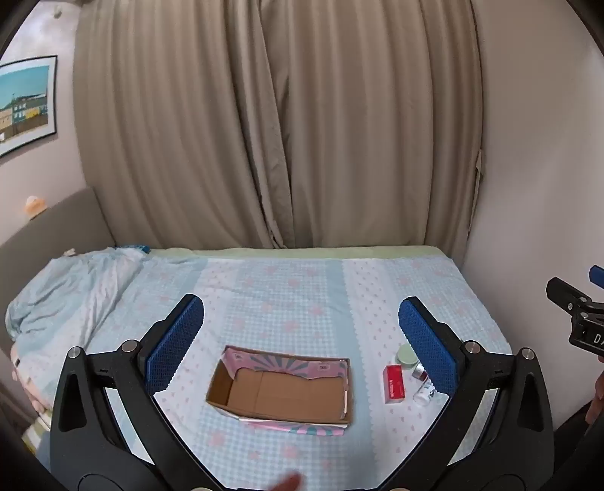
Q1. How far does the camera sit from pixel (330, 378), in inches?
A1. Its depth is about 19.8 in.

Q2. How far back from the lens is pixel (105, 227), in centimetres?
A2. 102.7 cm or so.

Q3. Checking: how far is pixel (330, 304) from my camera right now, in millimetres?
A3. That's 741 mm.

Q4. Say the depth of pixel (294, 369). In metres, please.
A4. 0.499 m.

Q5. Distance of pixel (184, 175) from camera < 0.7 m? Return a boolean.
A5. False

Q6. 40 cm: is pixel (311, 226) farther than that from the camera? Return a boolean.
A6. True

